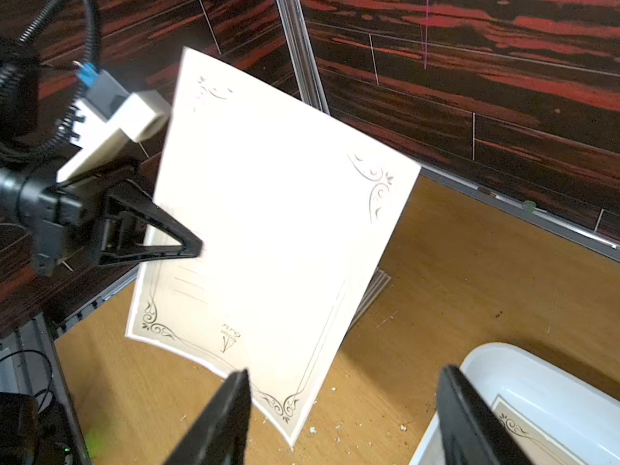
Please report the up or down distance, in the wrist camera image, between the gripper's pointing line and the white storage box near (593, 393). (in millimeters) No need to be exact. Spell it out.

Down by two hundred sixty-six millimetres.

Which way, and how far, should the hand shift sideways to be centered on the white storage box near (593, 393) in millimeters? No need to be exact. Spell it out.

Right by two hundred seventy millimetres.

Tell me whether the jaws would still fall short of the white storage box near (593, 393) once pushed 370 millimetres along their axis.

No.

